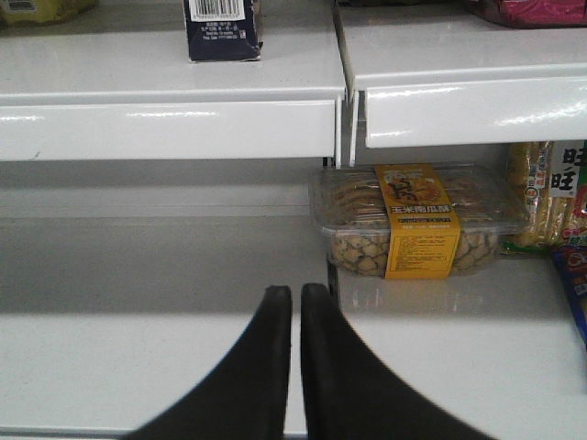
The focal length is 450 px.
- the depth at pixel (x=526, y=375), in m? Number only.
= 0.426
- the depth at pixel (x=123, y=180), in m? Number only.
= 0.659
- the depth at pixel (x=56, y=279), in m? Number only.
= 0.584
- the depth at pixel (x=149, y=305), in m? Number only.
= 0.533
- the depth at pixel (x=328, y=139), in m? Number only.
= 0.231
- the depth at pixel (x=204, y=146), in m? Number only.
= 0.236
